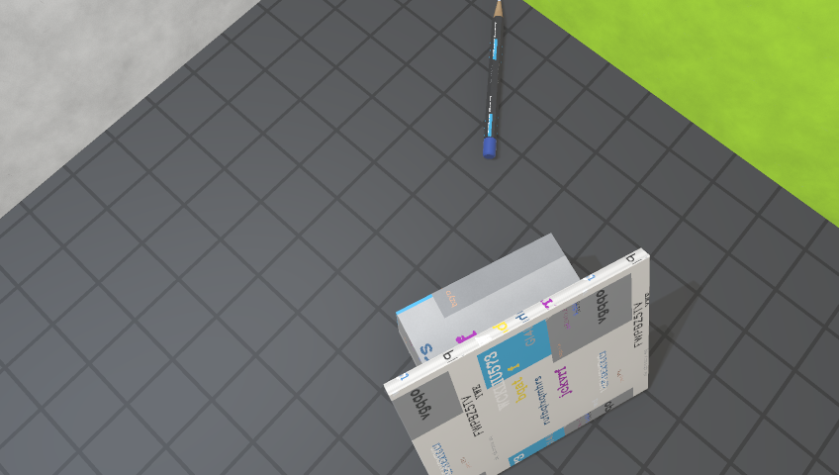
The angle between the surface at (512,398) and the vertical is 32 degrees.
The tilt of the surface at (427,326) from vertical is 90 degrees.
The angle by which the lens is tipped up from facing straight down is 18 degrees.
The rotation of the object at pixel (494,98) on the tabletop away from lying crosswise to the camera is 85 degrees.
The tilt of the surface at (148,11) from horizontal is 90 degrees.
